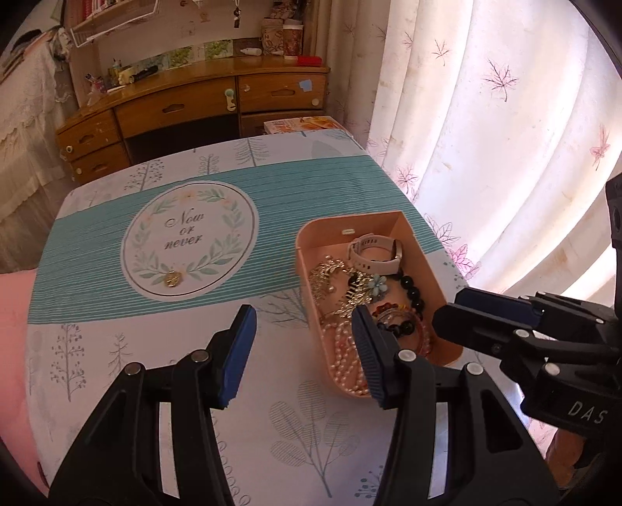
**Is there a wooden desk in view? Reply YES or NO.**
YES

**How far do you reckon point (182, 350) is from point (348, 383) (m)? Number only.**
0.157

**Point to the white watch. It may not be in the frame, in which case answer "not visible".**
(373, 253)

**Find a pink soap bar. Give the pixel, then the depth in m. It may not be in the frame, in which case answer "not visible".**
not visible

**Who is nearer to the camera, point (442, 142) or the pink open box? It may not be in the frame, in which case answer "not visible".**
pink open box

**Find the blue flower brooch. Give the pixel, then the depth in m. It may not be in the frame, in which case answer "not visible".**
(377, 284), 0.209 m

